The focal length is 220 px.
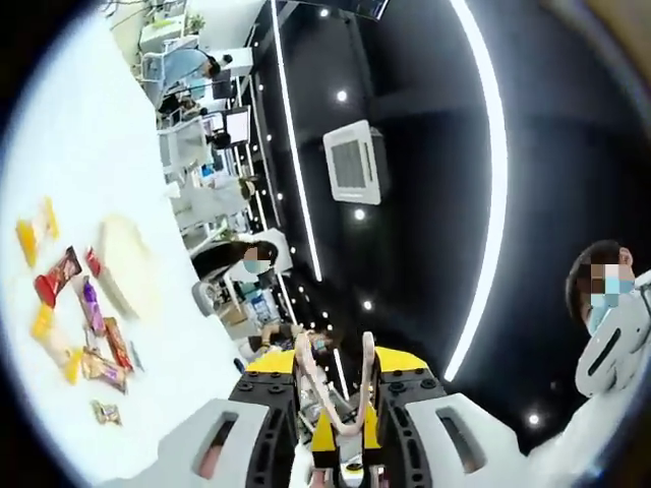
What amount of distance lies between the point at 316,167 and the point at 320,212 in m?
0.80

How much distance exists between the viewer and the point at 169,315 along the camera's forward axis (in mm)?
431

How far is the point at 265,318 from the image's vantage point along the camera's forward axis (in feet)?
17.96

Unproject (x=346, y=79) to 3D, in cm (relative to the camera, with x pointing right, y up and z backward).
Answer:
(18.0, 212.2, -206.7)

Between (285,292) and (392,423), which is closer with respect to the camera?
(392,423)

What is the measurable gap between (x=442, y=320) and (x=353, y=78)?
312.5cm

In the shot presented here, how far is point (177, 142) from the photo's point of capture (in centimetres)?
147.0

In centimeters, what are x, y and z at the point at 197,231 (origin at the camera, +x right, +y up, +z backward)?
(-180.2, 25.5, -249.7)

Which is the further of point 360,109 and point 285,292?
point 285,292

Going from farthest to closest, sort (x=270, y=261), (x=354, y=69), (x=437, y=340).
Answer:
(x=437, y=340) → (x=354, y=69) → (x=270, y=261)

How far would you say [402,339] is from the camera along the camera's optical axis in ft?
10.03

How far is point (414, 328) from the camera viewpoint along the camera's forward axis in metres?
2.75

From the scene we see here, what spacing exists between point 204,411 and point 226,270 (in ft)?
4.62

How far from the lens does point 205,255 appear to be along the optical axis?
1168mm

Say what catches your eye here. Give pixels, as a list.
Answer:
- white table (81, 153)
- pale shallow container (122, 259)

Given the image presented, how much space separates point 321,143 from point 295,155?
895mm

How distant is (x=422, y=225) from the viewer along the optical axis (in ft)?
6.91

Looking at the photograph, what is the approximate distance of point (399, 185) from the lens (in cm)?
216.1
